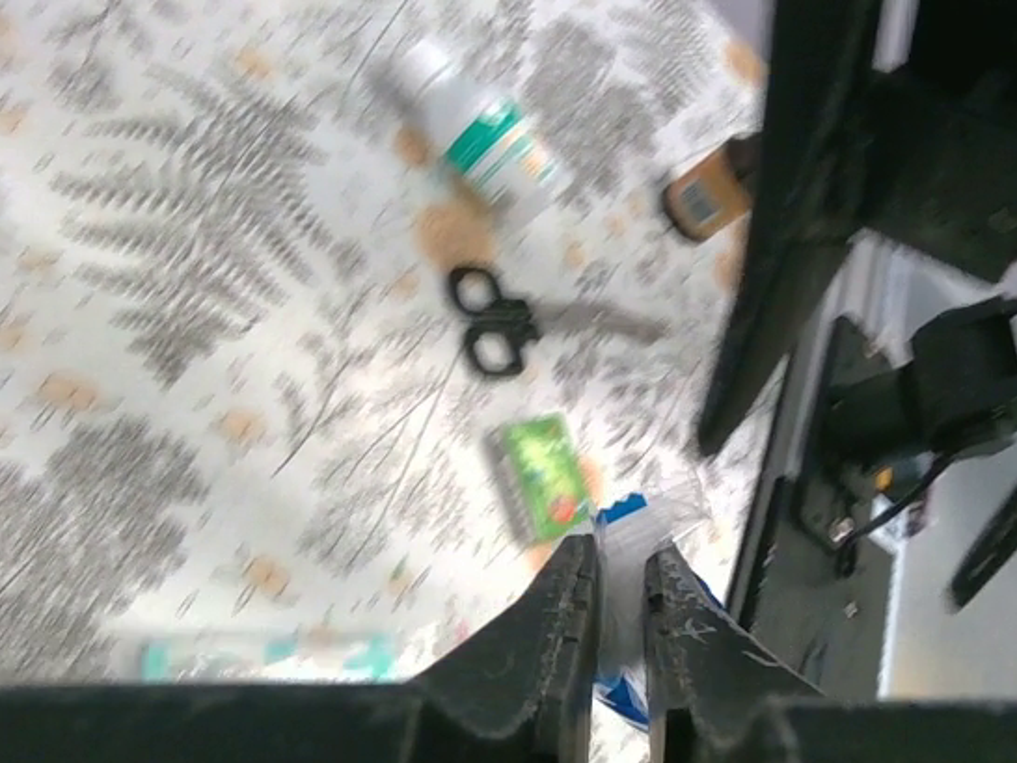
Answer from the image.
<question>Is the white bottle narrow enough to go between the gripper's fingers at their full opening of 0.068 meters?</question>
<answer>Yes.</answer>
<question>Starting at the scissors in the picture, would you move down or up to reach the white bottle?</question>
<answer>Up.</answer>
